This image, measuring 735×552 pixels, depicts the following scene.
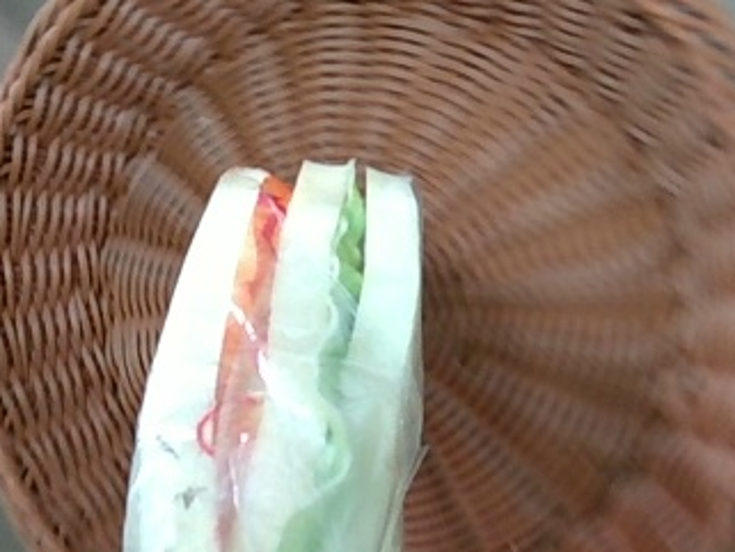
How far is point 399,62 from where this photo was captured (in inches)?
12.58

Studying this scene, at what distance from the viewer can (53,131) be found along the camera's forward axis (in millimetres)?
329

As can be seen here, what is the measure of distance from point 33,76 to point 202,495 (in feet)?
0.76

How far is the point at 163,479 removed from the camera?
0.13 m

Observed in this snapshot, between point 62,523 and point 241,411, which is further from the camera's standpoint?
point 62,523

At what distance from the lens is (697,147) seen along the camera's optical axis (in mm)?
268

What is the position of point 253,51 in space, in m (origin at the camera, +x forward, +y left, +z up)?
(0.336, 0.043, 0.084)

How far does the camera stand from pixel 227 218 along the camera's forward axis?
165 mm

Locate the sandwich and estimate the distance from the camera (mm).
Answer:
(278, 479), 132 mm

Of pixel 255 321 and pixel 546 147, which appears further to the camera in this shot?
pixel 546 147

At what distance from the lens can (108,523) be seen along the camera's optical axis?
1.104 ft

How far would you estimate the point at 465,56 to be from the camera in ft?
1.03

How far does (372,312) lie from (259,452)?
32mm

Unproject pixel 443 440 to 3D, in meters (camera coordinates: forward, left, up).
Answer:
(0.320, -0.027, -0.059)

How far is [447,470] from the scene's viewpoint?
1.049 feet

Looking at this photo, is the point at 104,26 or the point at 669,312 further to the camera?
the point at 104,26

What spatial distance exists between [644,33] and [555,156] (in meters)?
0.05

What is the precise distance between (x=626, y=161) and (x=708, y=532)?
119mm
